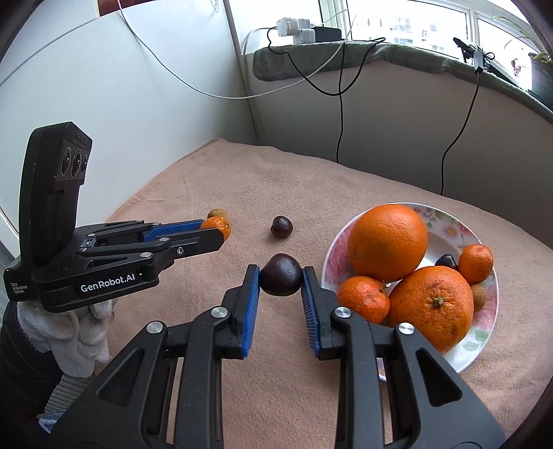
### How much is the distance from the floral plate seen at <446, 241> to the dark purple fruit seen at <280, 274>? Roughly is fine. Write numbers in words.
nineteen centimetres

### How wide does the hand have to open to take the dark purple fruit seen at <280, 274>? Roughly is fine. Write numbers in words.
two centimetres

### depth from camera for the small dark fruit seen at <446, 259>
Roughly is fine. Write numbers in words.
fifteen centimetres

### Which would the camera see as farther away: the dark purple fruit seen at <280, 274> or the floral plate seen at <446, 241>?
the floral plate

